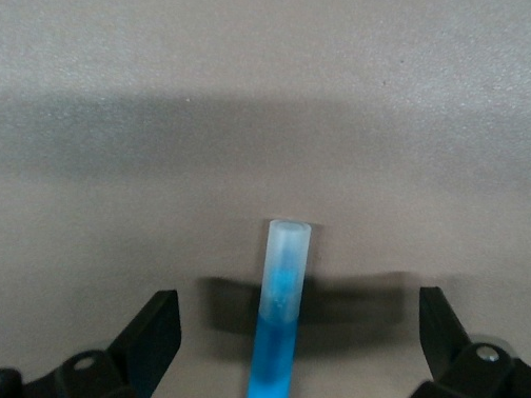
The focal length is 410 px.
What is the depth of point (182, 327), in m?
0.157
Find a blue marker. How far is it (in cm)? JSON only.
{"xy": [288, 235], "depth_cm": 14.9}
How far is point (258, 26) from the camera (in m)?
0.147
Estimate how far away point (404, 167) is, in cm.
15.2
